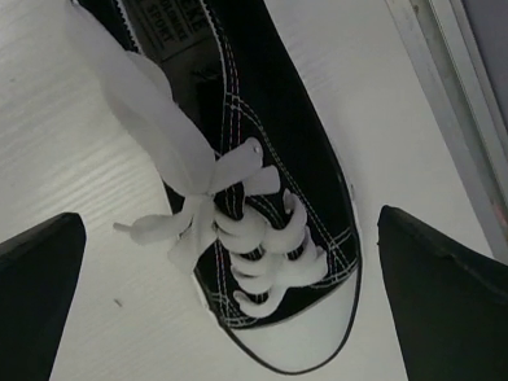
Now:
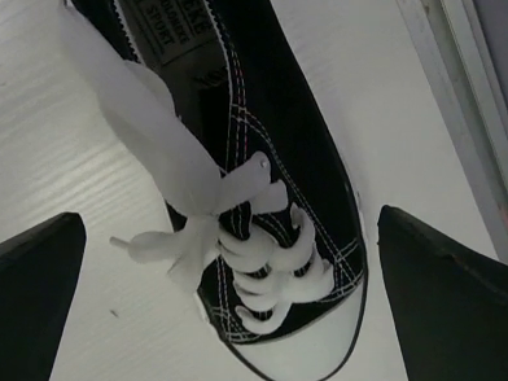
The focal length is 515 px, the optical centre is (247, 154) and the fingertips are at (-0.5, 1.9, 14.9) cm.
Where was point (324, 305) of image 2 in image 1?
[319, 290]
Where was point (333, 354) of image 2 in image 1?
[329, 339]
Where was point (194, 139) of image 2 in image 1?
[191, 123]
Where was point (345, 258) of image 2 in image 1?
[338, 246]
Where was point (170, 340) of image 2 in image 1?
[172, 328]
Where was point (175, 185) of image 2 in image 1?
[173, 167]
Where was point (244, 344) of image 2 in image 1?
[242, 328]
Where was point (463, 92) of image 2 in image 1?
[453, 88]
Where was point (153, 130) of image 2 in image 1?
[153, 115]
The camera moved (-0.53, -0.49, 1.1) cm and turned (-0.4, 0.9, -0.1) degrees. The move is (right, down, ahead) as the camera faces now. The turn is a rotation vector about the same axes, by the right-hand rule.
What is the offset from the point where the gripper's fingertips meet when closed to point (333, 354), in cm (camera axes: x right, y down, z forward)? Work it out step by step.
Match in image 1: (329, 339)
Lens distortion: small
Corrected for the turn = (329, 339) rotated by (0.4, -0.9, 0.1) degrees = (320, 335)
Shift in y = 335 - 354 = -19 px
Pixels from centre = 335 - 154 = 181 px
Depth = (focal length · move down - pixels from centre · move ahead) / shift = (515 · (-0.49) - 181 · 1.1) / (-19) = (-252.35 - 199.1) / (-19) = -451.45 / (-19) = 23.8 cm
Right of the camera = (x - centre x) · depth / focal length = (333 - 247) · 23.8 / 515 = 4.0 cm
Down from the camera = (y - centre y) · depth / focal length = (354 - 154) · 23.8 / 515 = 9.2 cm
Offset = (right, down, depth) - fingertips = (4.0, 9.2, 23.8) - (-0.5, 1.9, 14.9) = (4.5, 7.3, 8.9) cm
Would closing now pinch that exact spot? no
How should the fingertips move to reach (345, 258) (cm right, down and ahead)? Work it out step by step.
Match in image 1: (338, 246)
Lens distortion: small
Corrected for the turn = (338, 246) rotated by (0.4, -0.9, 0.1) degrees = (329, 242)
Shift in x = 329 - 345 = -16 px
Pixels from centre = 329 - 247 = 82 px
Depth = (focal length · move right - pixels from centre · move ahead) / shift = (515 · (-0.53) - 82 · 1.1) / (-16) = (-272.95 - 90.2) / (-16) = -363.15 / (-16) = 22.7 cm
Right of the camera = (x - centre x) · depth / focal length = (345 - 247) · 22.7 / 515 = 4.3 cm
Down from the camera = (y - centre y) · depth / focal length = (258 - 154) · 22.7 / 515 = 4.6 cm
Offset = (right, down, depth) - fingertips = (4.3, 4.6, 22.7) - (-0.5, 1.9, 14.9) = (4.8, 2.7, 7.8) cm
Would closing now pinch that exact spot? no
